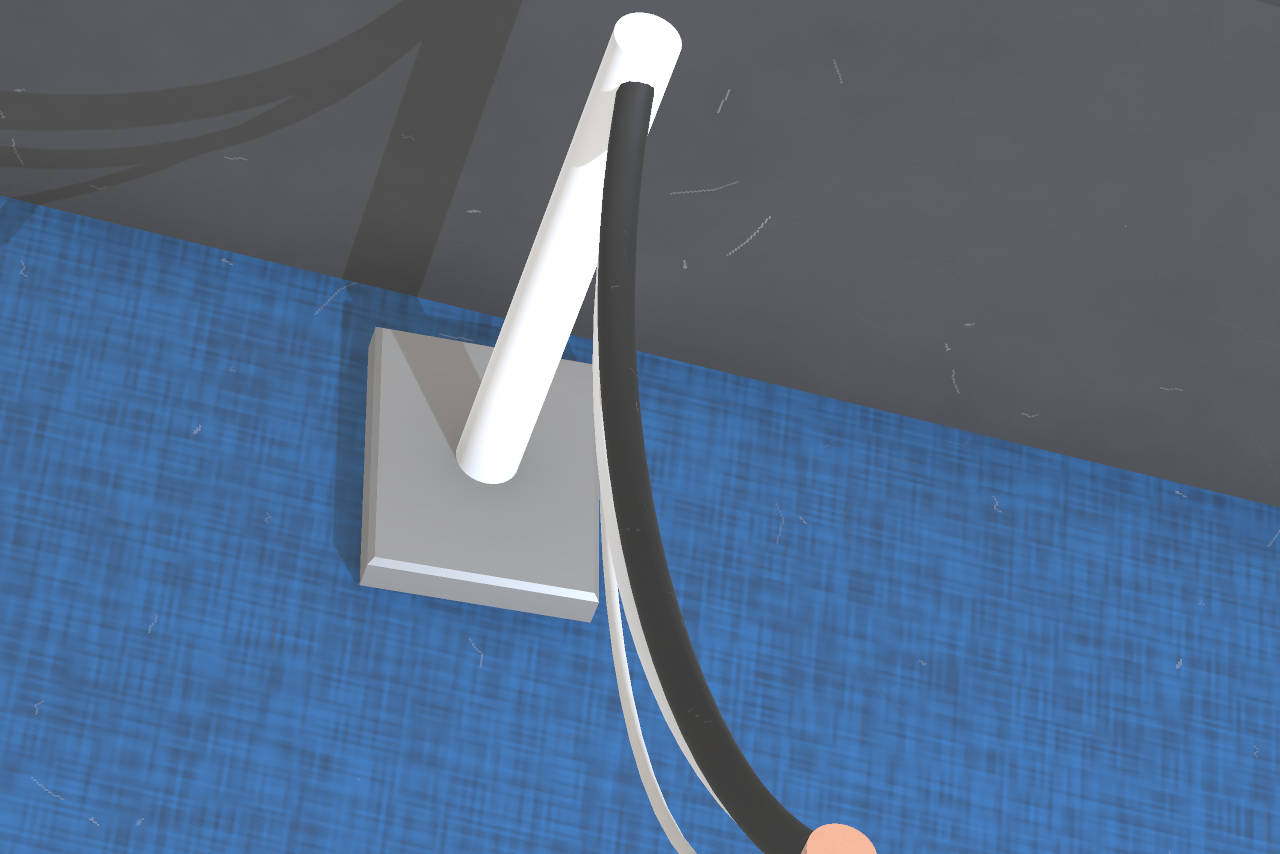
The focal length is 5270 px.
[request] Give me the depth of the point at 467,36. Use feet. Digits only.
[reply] 5.6
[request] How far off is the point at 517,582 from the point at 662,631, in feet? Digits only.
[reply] 1.0
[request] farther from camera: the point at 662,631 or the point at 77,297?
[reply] point at 77,297
